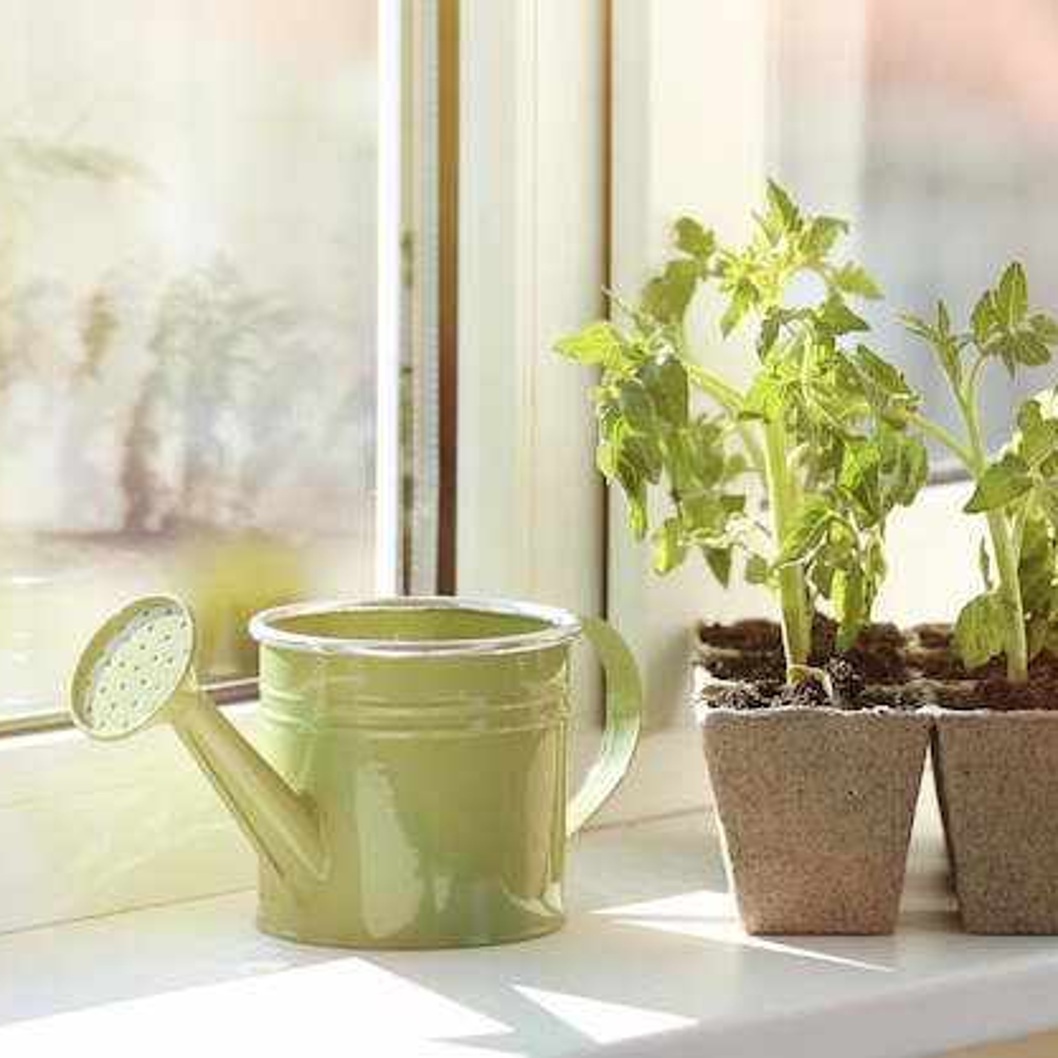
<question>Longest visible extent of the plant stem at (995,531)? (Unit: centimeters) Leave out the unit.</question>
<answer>11.2</answer>
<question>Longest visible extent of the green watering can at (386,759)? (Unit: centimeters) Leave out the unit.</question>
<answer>18.1</answer>
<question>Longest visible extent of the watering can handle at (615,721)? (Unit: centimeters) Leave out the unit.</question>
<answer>7.6</answer>
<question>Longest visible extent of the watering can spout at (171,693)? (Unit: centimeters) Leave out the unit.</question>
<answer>11.1</answer>
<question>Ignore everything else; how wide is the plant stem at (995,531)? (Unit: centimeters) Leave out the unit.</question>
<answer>0.8</answer>
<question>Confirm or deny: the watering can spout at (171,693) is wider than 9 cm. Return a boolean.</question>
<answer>False</answer>
